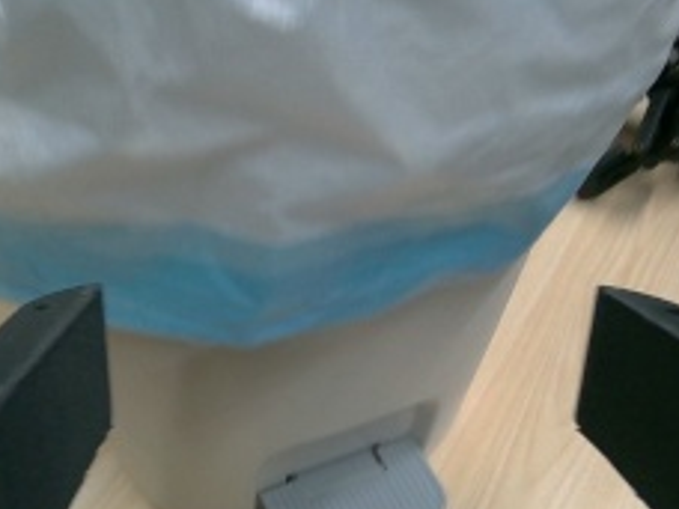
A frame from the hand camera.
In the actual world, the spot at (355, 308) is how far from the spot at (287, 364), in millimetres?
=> approximately 44 mm
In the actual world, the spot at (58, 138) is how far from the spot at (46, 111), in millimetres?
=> approximately 5 mm
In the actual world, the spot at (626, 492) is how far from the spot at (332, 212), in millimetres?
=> approximately 245 mm
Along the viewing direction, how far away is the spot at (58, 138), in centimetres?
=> approximately 10.6 cm
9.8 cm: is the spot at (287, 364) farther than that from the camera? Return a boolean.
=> true
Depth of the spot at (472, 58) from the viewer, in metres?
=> approximately 0.117 m
